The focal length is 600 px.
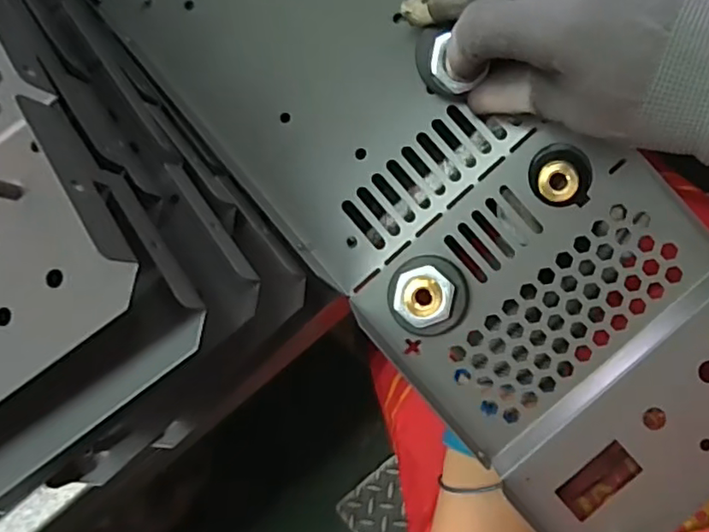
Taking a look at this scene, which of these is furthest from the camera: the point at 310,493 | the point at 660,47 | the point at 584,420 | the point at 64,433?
the point at 310,493

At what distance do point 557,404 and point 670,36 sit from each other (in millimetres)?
175

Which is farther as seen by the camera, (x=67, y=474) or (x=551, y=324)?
(x=67, y=474)

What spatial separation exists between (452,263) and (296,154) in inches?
3.83

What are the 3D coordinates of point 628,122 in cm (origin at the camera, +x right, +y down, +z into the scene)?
(10.9, -5.7, 22.0)

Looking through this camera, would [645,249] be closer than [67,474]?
Yes

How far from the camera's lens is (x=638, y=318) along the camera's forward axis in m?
0.269

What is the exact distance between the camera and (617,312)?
0.894 ft

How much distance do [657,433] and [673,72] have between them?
0.166 meters

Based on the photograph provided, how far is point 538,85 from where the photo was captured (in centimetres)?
24.7

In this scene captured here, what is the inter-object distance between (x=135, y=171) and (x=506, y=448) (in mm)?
206

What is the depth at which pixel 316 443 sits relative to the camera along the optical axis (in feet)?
3.872

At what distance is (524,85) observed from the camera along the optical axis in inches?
9.88

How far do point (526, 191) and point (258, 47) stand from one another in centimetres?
15.7

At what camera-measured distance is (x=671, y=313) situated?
263mm

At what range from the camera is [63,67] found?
0.909 ft

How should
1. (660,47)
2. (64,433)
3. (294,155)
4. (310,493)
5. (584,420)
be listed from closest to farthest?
(660,47)
(64,433)
(584,420)
(294,155)
(310,493)

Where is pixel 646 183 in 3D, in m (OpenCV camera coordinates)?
(0.140, -0.039, 0.264)

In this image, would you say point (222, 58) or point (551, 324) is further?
point (222, 58)

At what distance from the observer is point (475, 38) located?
229 millimetres

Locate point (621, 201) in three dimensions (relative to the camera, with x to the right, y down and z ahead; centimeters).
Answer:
(12.8, -3.1, 26.9)

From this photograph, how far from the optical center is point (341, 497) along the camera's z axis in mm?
1187

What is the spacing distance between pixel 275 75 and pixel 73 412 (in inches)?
7.01
